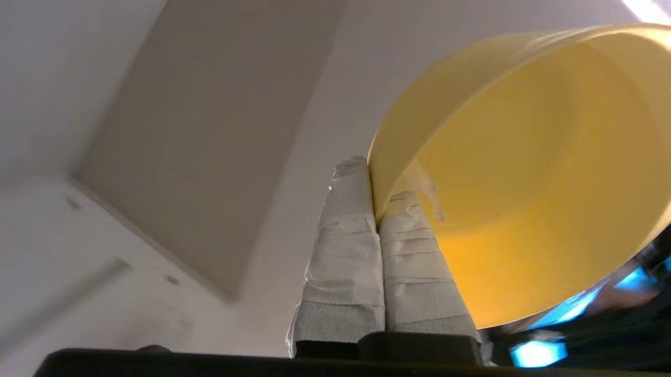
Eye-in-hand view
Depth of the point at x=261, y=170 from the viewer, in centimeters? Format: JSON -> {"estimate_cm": 48.2}
